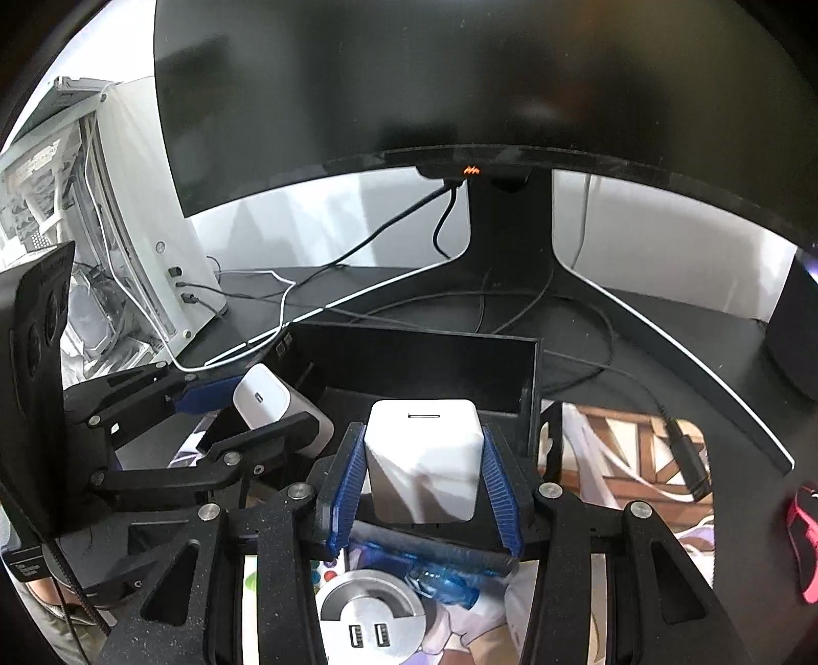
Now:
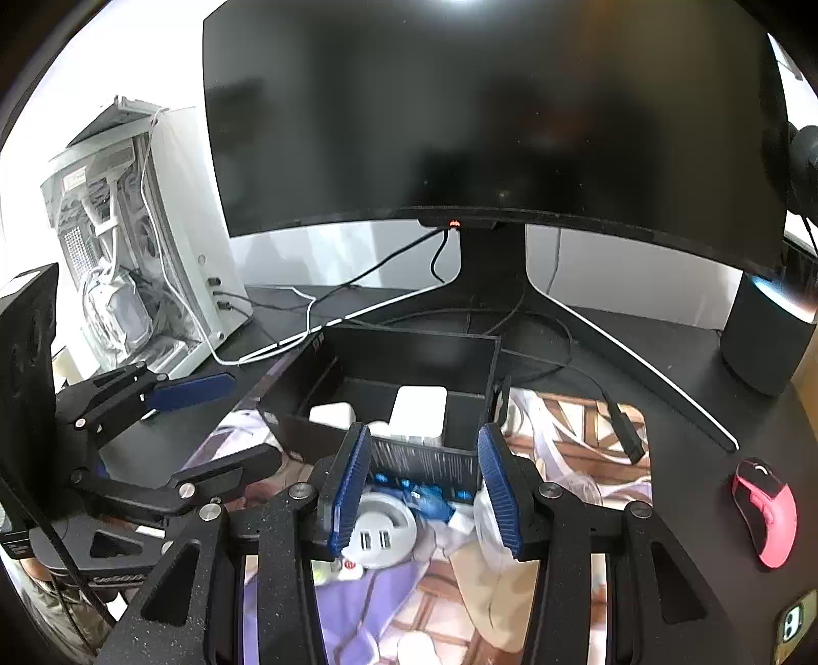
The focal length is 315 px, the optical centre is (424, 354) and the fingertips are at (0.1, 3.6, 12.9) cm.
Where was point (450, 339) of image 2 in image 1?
[476, 341]
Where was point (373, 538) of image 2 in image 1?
[367, 633]
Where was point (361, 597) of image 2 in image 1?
out of view
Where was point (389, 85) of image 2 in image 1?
out of view
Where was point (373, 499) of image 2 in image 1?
[366, 579]
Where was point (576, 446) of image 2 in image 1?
[630, 483]
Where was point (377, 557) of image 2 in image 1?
[372, 657]
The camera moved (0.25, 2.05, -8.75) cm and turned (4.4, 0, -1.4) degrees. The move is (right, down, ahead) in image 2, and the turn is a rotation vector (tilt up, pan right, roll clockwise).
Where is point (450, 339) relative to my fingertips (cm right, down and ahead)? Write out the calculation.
Same point in image 1: (476, 341)
Lens distortion: small
Without the rotation = (476, 341) rotated by (-4.4, 0, 1.4) degrees = (476, 366)
Parallax in y = 366 - 339 = 27 px
Pixels from centre = 366 - 354 = 12 px
Depth = (focal length * move down - pixels from centre * move ahead) / parallax = (315 * 2.05 - 12 * (-8.75)) / 27 = (645.75 - (-105)) / 27 = 750.75 / 27 = 27.8 cm
Right of the camera = (x - centre x) * depth / focal length = (450 - 424) * 27.8 / 315 = 2.3 cm
Down from the camera = (y - centre y) * depth / focal length = (339 - 354) * 27.8 / 315 = -1.3 cm
Offset = (right, down, depth) - fingertips = (2.3, -1.3, 27.8) - (0.1, 3.6, 12.9) = (2.2, -4.9, 14.9) cm
If I closed now, would that point be between the fingertips? no
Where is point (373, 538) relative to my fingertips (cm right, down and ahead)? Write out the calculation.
Same point in image 1: (367, 633)
Lens distortion: too large to triangulate
Estimated depth ~ 18.3 cm
Right of the camera ~ -3.4 cm
Down from the camera ~ 12.3 cm
Offset = (right, down, depth) - fingertips = (-3.4, 12.3, 18.3) - (0.1, 3.6, 12.9) = (-3.5, 8.7, 5.4) cm
If I closed now, would that point be between the fingertips? no
